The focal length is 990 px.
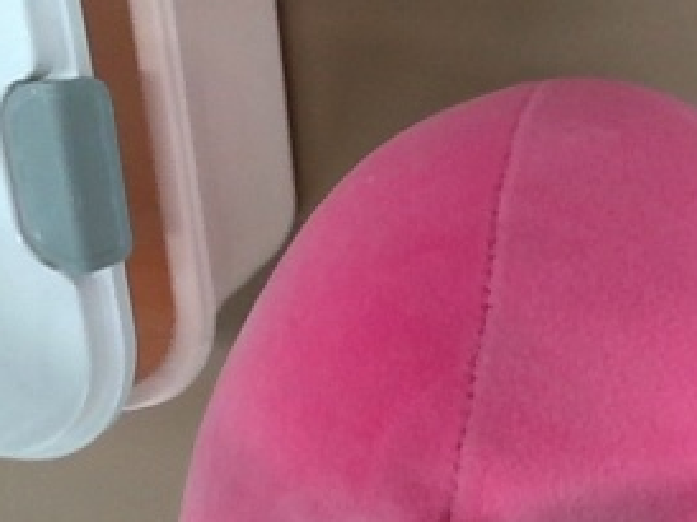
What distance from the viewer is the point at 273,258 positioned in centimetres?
56.3

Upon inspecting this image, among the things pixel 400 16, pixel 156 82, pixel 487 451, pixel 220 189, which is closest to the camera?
pixel 487 451

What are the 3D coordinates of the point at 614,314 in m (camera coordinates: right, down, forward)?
(0.043, 0.009, 0.154)

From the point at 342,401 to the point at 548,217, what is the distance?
0.046m

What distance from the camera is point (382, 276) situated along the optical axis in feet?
0.551

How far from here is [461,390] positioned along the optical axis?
152 millimetres

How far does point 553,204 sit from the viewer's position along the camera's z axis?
166 millimetres

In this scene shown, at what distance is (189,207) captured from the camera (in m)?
0.410

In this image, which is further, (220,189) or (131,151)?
(220,189)

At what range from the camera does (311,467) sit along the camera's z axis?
0.512 ft

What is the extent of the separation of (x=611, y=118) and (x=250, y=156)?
1.016ft

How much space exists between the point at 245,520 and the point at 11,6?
24.2 centimetres

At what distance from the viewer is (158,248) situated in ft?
1.352

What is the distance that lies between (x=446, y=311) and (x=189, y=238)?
0.263 meters

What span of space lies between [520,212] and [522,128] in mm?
23

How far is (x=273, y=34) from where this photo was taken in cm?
49.4

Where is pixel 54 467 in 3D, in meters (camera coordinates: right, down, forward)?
(-0.195, 0.141, 0.708)

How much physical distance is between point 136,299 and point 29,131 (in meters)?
0.087

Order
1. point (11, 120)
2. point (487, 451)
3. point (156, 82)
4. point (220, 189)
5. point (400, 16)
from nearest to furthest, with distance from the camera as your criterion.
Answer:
point (487, 451) < point (11, 120) < point (156, 82) < point (220, 189) < point (400, 16)

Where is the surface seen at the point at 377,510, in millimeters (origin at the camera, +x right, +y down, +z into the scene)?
(5, 37, 148)

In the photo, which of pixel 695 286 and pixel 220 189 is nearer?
pixel 695 286

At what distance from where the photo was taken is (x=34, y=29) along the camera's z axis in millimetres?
347

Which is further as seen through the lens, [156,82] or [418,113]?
[418,113]
